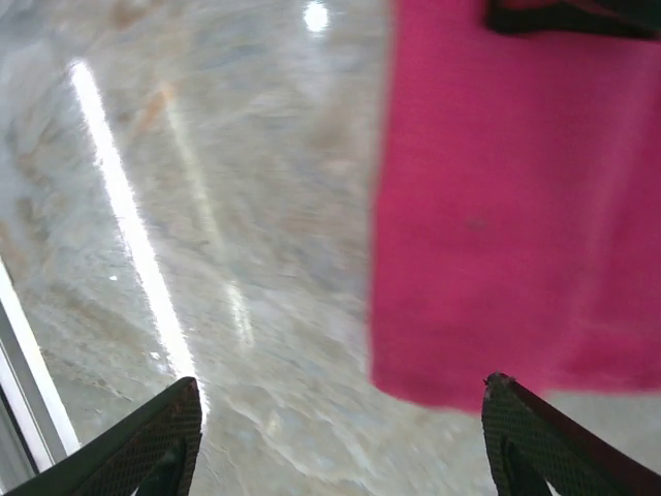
> At what distance from the camera does the pants at pixel [517, 227] appear, in cm? Answer in a sentence.
It's 20.9 cm away.
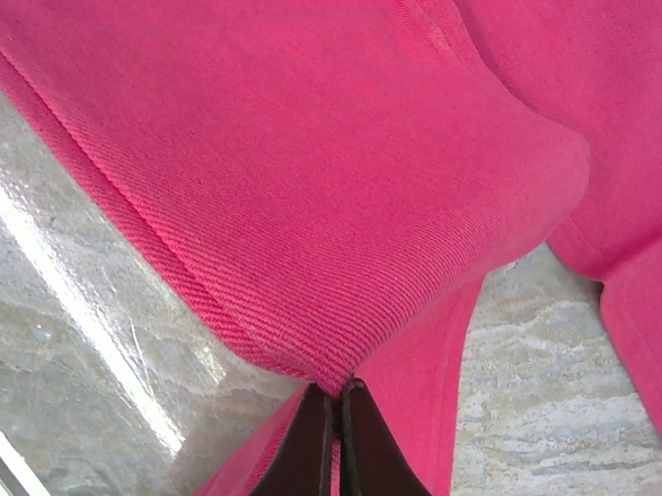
> At what distance from the camera does the spot at [594, 229] appear, in cm? Answer in a sentence.
It's 29.5 cm away.
